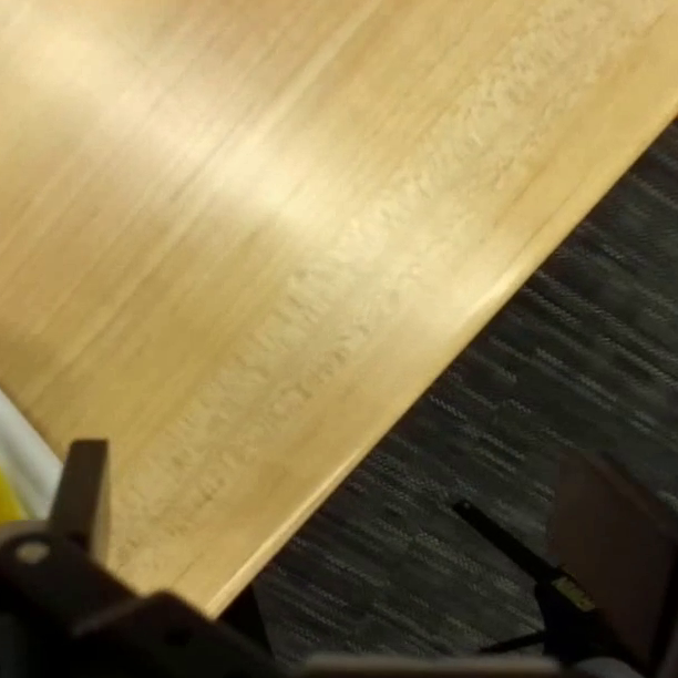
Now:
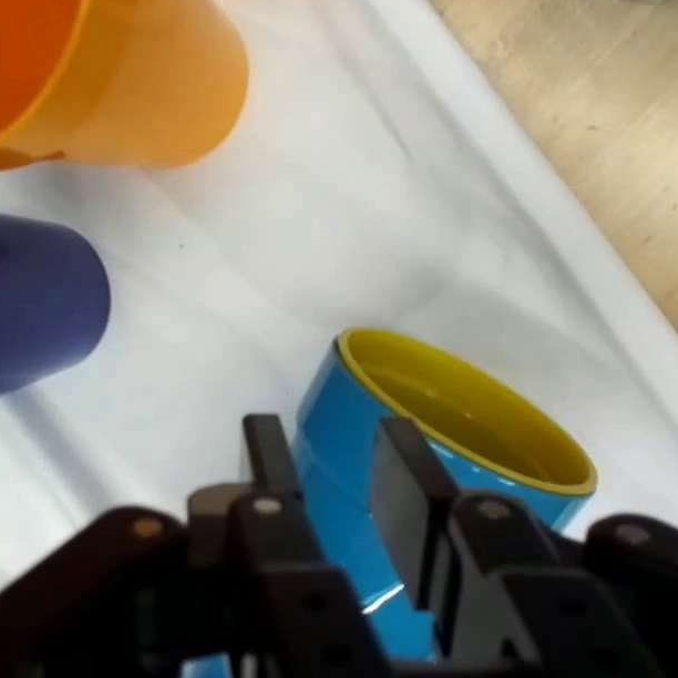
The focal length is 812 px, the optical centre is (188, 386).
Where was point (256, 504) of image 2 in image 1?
on the gripper
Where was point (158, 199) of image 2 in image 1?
out of view
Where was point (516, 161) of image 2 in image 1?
out of view
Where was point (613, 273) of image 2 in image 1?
out of view
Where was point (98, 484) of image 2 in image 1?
out of view
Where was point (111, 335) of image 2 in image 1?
out of view
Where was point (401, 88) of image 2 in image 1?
out of view
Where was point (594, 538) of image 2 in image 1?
on the gripper
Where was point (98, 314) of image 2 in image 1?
out of view
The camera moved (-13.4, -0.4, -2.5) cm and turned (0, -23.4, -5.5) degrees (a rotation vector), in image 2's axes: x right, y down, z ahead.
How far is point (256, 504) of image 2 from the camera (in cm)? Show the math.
In image 1: it moves with the camera, so can't triangulate
Depth by eye ≈ 12.6 cm
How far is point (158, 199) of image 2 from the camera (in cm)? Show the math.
In image 1: out of view, so can't triangulate
Depth by eye ≈ 32.9 cm
